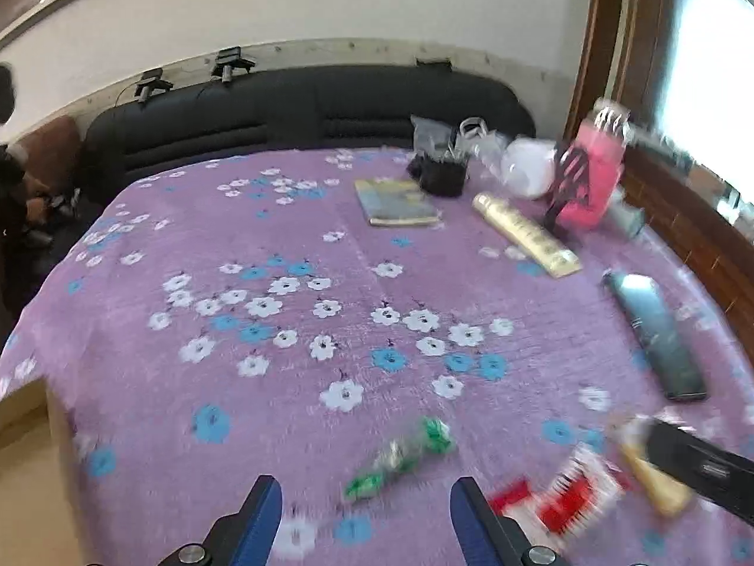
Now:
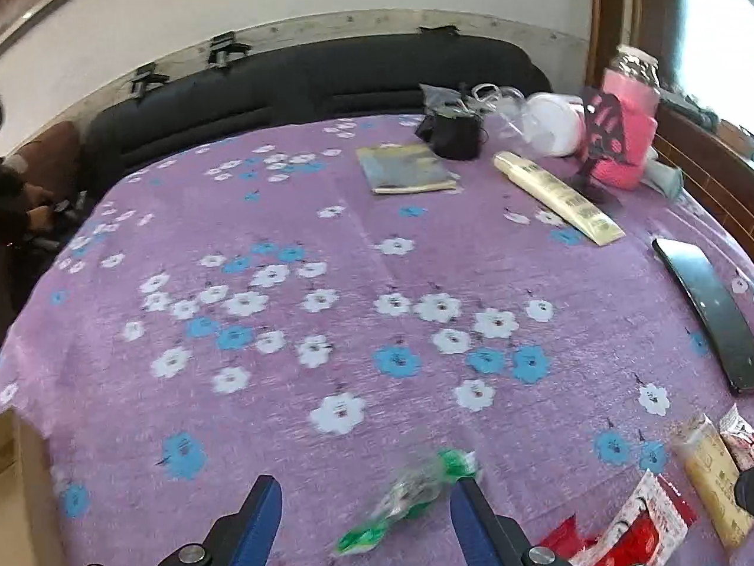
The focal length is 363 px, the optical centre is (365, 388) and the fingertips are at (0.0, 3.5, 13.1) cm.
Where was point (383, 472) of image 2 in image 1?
[377, 438]
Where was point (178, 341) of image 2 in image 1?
[203, 332]
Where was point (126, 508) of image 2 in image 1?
[154, 469]
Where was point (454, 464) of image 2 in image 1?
[433, 433]
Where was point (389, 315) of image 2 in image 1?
[383, 324]
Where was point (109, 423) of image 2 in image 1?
[137, 397]
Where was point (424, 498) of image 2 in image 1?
[411, 457]
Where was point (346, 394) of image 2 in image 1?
[348, 382]
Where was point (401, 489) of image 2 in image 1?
[393, 449]
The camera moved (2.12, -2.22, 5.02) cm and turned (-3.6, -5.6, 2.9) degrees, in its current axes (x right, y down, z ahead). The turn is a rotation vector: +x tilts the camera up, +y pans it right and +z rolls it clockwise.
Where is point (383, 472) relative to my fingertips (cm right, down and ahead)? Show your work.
In image 1: (377, 438)
Lens distortion: small
Corrected for the turn = (377, 438) rotated by (3.6, 5.6, -2.9) degrees = (414, 414)
Disparity in y = 414 - 472 = -58 px
Pixels from centre = 414 - 388 = 26 px
Depth = (focal length * move down - pixels from centre * move ahead) / disparity = (363 * (-2.22) - 26 * 5.02) / (-58) = (-805.86 - 130.52) / (-58) = -936.38 / (-58) = 16.1 cm
Right of the camera = (x - centre x) * depth / focal length = (383 - 365) * 16.1 / 363 = 0.8 cm
Down from the camera = (y - centre y) * depth / focal length = (472 - 388) * 16.1 / 363 = 3.7 cm
From the fingertips = (right, down, depth) - fingertips = (0.8, 3.7, 16.1) - (0.0, 3.5, 13.1) = (0.8, 0.2, 3.0) cm
Is that point where the fingertips would close? no
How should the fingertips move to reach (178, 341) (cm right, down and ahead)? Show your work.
In image 1: (203, 332)
Lens distortion: too large to triangulate
Depth ~ 21.2 cm
Right of the camera ~ -12.1 cm
Down from the camera ~ -3.0 cm
From the fingertips = (right, down, depth) - fingertips = (-12.1, -3.0, 21.2) - (0.0, 3.5, 13.1) = (-12.1, -6.5, 8.1) cm
Is that point where the fingertips would close? no
